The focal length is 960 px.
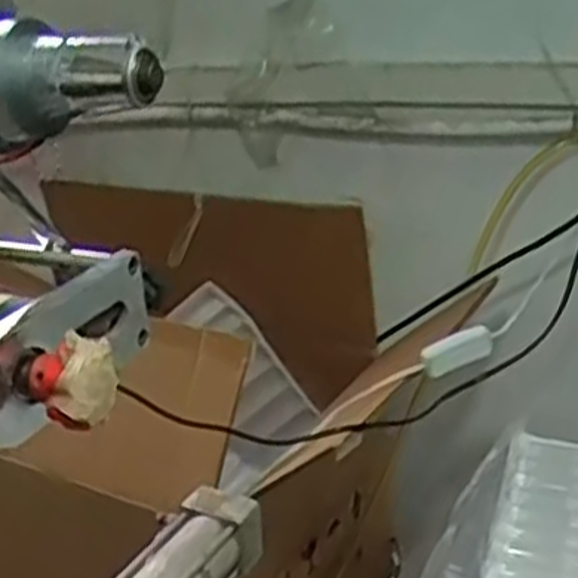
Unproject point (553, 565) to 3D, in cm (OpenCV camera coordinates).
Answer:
(19.1, 20.0, 70.0)

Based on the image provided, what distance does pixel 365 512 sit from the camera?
110.4cm

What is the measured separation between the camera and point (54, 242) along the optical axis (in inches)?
19.21

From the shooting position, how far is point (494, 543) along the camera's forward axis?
72.5 centimetres

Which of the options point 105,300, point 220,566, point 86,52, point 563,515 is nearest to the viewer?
point 86,52

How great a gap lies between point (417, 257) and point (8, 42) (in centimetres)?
82.0

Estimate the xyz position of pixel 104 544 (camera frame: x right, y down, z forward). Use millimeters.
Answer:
(-180, 250, 914)

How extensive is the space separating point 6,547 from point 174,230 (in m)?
0.401

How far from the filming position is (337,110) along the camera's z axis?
1.050 metres

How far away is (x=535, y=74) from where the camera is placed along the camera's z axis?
0.977 metres

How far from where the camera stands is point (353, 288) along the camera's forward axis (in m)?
1.023

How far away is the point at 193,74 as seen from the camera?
1122 millimetres

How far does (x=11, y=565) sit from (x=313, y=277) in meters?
0.440

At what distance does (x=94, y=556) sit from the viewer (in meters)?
0.928

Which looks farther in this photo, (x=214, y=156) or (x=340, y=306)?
(x=214, y=156)

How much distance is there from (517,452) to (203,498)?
320 millimetres

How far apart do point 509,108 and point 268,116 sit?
0.256 metres

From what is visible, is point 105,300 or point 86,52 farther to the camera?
point 105,300

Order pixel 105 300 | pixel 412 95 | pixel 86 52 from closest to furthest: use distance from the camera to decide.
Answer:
pixel 86 52 → pixel 105 300 → pixel 412 95

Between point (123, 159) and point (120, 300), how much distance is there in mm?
729

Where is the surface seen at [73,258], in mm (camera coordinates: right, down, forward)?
(-109, -15, 482)

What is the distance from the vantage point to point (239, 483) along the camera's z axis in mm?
1126

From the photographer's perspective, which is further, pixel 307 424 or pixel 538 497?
pixel 307 424
